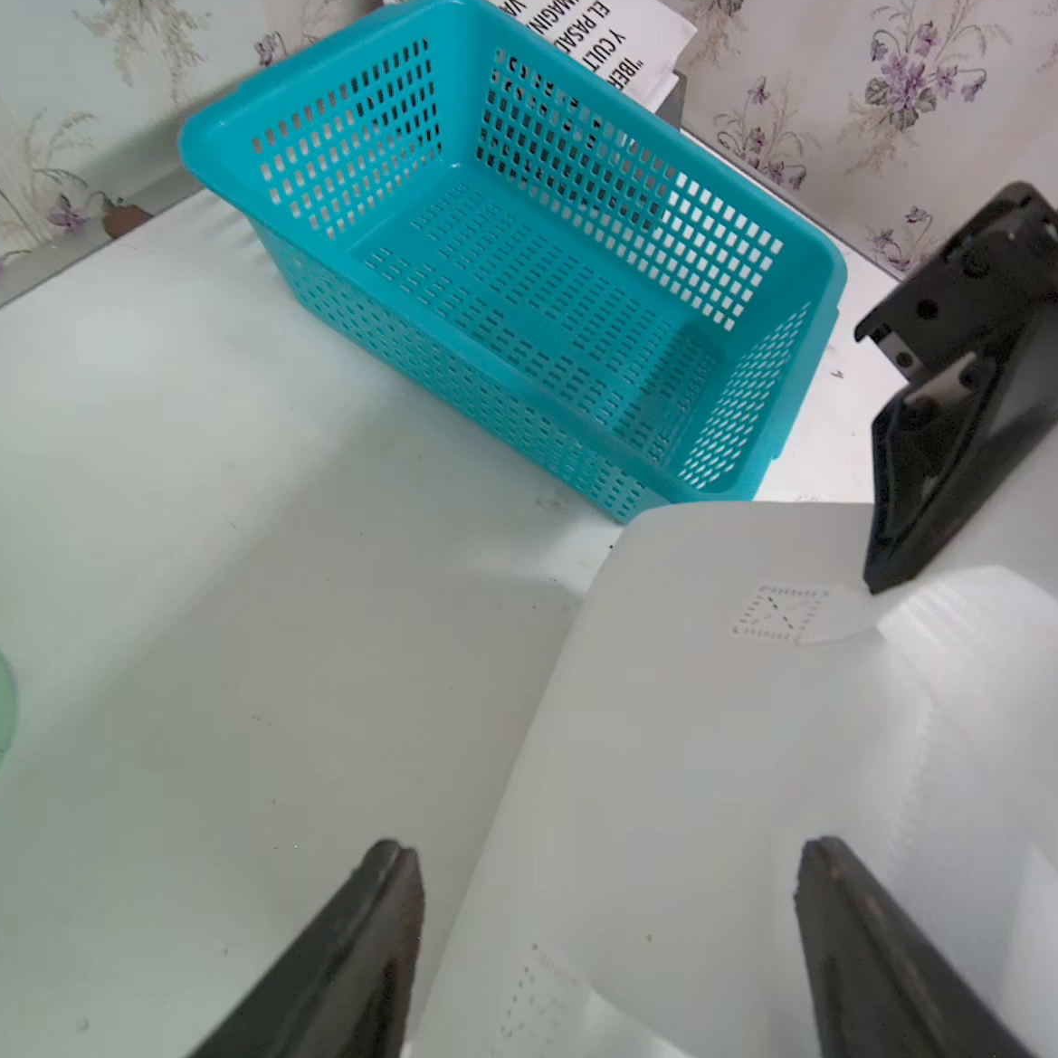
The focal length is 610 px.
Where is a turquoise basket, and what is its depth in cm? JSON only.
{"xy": [490, 219], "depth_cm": 49.9}
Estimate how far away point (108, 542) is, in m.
0.321
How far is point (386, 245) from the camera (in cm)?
45.7
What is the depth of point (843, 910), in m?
0.079
